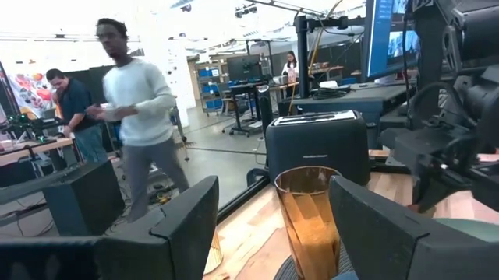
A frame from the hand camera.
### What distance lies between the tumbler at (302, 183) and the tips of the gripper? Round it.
28 cm from the fingertips.

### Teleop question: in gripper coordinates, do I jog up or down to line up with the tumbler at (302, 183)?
You'd move down.

